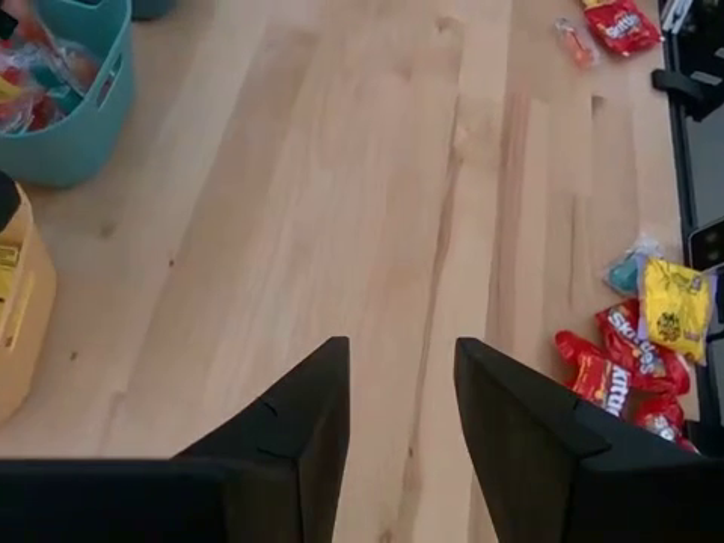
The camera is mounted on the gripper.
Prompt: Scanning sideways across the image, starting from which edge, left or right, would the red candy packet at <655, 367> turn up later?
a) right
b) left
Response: b)

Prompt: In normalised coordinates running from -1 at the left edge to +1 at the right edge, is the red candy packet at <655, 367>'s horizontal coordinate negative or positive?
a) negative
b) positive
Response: b)

